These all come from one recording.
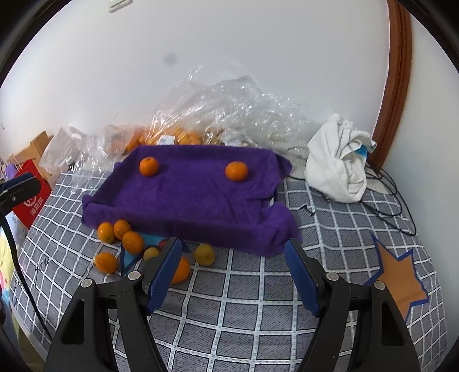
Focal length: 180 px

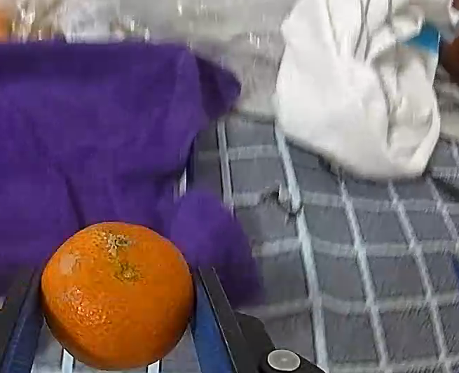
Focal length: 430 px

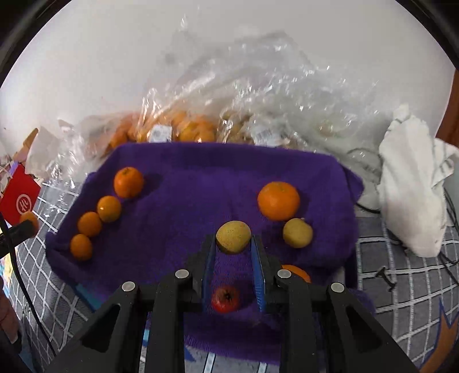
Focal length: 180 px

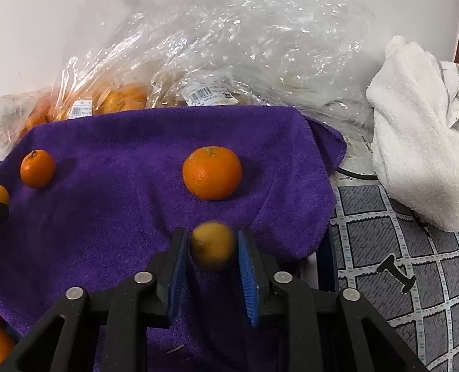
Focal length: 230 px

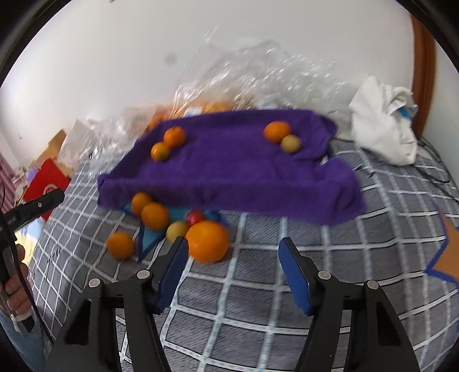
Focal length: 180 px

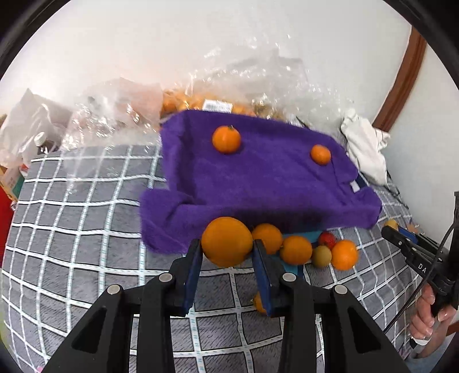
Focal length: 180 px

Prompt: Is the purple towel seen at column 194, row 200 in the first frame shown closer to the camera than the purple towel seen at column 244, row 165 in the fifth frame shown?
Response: nope

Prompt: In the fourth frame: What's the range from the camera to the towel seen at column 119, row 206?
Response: 16.3 centimeters

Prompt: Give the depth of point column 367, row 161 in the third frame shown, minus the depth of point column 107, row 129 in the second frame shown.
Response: -8.2 centimeters

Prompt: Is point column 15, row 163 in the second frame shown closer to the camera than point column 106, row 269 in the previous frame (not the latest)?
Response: nope

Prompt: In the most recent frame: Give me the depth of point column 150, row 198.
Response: 14.5 centimeters

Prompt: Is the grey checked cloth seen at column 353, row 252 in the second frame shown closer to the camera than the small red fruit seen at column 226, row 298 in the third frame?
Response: nope

